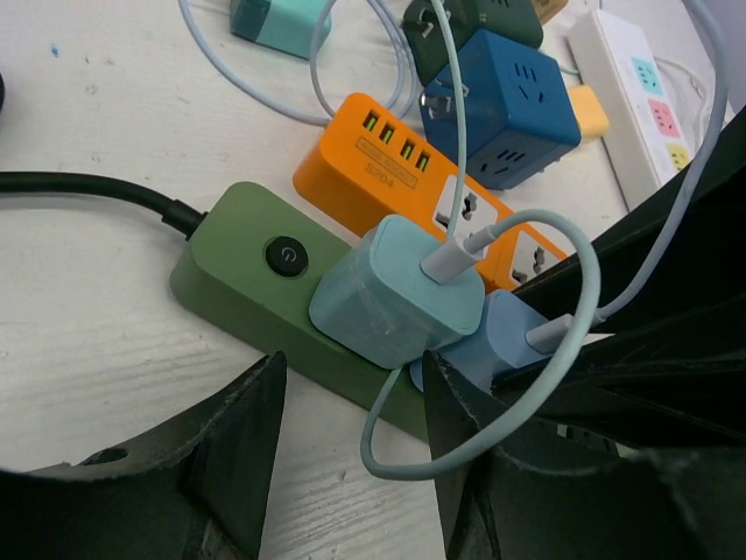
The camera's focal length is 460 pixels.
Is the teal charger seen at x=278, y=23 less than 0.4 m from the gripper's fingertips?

Yes.

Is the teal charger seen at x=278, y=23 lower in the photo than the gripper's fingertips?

No.

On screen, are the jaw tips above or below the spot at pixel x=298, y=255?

Below.

